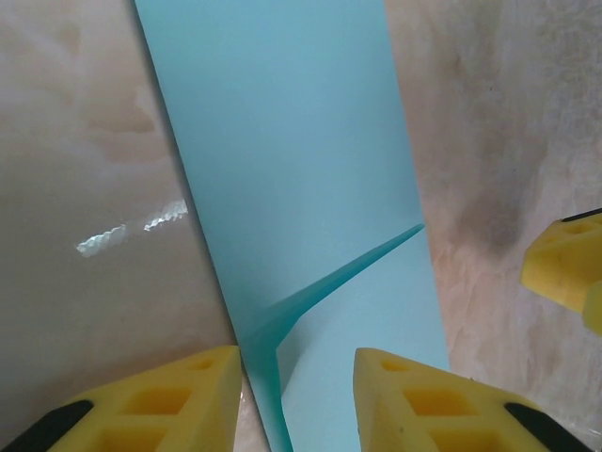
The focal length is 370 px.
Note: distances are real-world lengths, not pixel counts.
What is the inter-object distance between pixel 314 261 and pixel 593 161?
1.092ft

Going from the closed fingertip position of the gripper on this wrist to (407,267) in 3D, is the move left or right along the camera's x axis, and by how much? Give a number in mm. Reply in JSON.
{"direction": "right", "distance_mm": 44}

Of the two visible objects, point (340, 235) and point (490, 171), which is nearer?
point (340, 235)

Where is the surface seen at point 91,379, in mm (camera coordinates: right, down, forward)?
(-43, 32, 77)

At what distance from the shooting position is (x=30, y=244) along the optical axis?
0.070 metres

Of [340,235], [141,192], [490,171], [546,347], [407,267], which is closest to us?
[141,192]

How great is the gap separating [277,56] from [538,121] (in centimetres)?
21.1

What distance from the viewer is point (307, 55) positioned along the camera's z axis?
11.4cm

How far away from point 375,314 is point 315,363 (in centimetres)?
3.1

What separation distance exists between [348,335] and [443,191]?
8.1 cm

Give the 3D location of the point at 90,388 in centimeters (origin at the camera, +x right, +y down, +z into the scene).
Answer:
(-4.3, 3.3, 7.7)

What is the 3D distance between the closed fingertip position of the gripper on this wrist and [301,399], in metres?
0.026

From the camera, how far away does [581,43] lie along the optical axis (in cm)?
29.8

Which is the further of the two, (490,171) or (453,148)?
(490,171)

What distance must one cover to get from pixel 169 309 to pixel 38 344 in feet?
0.086

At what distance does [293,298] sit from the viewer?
0.111 meters

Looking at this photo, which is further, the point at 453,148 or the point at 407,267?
the point at 453,148

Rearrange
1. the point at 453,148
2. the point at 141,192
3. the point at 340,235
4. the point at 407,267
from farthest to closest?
the point at 453,148 → the point at 407,267 → the point at 340,235 → the point at 141,192

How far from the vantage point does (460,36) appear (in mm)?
174

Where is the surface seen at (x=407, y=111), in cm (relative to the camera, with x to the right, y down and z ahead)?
(4.5, -4.7, 14.8)

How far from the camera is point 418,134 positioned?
0.152 metres

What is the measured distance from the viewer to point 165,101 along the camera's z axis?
0.284 ft

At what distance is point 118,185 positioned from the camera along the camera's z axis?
80mm

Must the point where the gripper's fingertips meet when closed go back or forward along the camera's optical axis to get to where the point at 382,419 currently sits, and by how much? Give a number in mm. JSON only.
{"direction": "back", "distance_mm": 28}

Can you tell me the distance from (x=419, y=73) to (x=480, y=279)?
0.341ft

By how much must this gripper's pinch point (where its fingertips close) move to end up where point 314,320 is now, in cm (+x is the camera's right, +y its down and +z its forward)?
(0.5, -0.6, 2.2)

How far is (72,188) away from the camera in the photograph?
75 mm
